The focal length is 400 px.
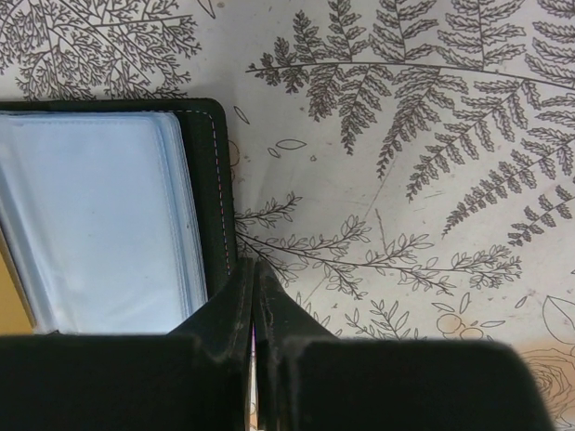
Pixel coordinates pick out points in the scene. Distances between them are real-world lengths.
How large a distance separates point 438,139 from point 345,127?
0.093 feet

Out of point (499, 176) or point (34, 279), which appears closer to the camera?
point (499, 176)

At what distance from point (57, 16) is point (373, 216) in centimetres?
11.8

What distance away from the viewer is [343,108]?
0.402 feet

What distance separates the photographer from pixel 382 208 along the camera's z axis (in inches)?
5.37

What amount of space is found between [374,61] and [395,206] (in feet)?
0.15

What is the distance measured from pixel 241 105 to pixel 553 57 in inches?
3.41

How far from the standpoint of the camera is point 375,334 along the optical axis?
0.16 metres

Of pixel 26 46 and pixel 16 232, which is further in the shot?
pixel 16 232

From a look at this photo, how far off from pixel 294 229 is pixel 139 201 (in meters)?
0.05

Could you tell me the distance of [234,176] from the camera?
13.5 cm

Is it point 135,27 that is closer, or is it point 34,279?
point 135,27

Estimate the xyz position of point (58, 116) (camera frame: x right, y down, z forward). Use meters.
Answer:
(-0.074, -0.032, 0.124)

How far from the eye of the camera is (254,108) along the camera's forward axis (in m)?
0.12

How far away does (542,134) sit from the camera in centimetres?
12.2

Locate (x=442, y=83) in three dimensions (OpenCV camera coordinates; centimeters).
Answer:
(4.4, -3.8, 11.8)

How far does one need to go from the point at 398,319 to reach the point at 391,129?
0.07 metres

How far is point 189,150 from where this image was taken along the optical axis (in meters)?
0.13

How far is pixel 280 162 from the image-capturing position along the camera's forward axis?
132mm

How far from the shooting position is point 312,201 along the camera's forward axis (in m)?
0.14

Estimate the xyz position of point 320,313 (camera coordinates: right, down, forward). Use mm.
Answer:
(13, 39, 159)
